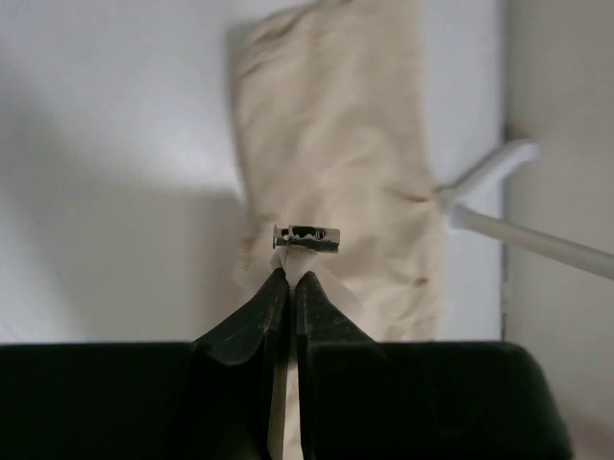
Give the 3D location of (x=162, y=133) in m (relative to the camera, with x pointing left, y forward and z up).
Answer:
(0.105, 0.276, 0.071)

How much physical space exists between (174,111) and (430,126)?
0.970 feet

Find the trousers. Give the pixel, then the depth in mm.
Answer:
[336, 144], 357 mm

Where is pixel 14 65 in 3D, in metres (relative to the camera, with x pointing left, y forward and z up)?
(0.170, 0.219, 0.095)

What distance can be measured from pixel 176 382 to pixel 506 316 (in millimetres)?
856

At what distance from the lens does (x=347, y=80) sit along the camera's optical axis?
0.345m

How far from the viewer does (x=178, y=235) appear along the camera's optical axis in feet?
1.001

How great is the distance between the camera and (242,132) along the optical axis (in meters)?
0.307

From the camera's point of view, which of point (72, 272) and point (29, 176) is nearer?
point (29, 176)

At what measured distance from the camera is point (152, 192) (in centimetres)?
28.4

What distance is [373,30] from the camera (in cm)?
34.7

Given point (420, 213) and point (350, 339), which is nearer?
point (350, 339)

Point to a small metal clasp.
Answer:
(306, 236)

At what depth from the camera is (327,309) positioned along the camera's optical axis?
0.099 meters

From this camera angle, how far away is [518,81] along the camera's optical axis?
1.666 ft

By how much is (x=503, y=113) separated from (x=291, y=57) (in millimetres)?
359

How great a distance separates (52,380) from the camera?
3.2cm

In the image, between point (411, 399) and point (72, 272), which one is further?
point (72, 272)

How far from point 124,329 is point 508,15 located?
55.6 centimetres
